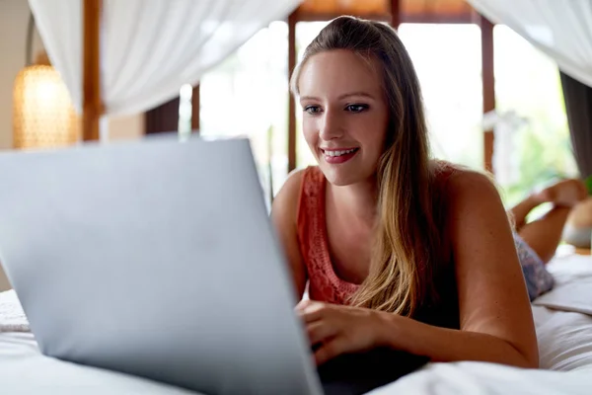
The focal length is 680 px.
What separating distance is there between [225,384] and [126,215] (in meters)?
0.21

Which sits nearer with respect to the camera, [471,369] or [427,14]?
[471,369]

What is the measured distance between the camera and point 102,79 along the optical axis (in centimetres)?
360

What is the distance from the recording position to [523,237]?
259 cm

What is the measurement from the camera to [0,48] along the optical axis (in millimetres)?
4027

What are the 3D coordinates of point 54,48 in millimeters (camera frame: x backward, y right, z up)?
(-3451, -1230, 757)

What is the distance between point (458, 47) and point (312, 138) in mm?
4355

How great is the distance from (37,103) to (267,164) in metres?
2.05

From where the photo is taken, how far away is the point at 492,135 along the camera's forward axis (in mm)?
5387

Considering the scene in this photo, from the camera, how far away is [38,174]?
2.43 feet

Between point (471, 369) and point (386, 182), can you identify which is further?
point (386, 182)

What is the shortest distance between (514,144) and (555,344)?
3570 millimetres

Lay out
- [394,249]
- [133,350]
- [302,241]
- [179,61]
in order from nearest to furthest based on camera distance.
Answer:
1. [133,350]
2. [394,249]
3. [302,241]
4. [179,61]

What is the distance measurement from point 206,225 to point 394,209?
76cm

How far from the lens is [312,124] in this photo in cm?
138

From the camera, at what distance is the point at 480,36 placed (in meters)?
5.43

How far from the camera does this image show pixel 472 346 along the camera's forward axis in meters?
1.04

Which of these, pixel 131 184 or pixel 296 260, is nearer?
pixel 131 184

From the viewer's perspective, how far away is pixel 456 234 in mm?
1272

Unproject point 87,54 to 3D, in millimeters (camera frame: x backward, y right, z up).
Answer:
(-3570, -1101, 752)

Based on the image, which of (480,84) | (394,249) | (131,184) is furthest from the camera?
(480,84)

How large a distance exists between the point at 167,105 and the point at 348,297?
13.0ft

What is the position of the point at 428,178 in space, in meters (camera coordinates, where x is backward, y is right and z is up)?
(-1.36, 0.27, 0.04)
